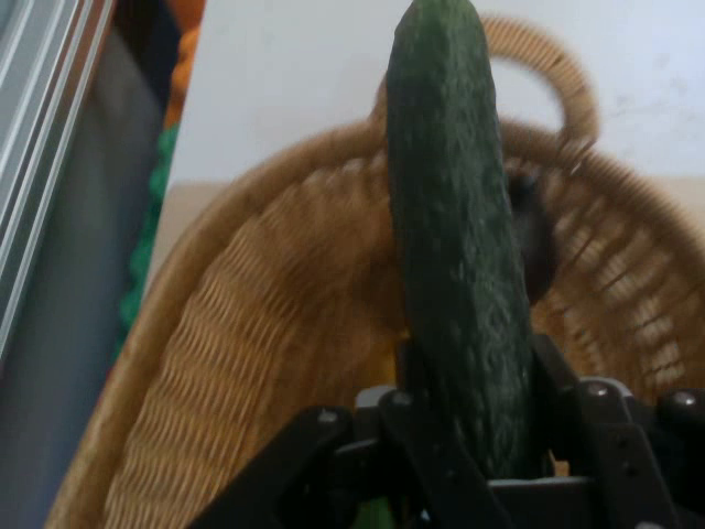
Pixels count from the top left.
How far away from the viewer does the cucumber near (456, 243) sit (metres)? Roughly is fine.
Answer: Roughly 0.15 metres
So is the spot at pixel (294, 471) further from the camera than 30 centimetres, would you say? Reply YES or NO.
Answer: NO
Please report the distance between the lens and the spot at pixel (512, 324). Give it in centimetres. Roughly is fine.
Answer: Roughly 16 centimetres
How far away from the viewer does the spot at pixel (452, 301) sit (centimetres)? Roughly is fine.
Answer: Roughly 15 centimetres
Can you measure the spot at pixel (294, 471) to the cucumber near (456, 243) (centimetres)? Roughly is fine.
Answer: Roughly 7 centimetres
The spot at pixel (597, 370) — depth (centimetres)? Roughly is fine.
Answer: Roughly 33 centimetres
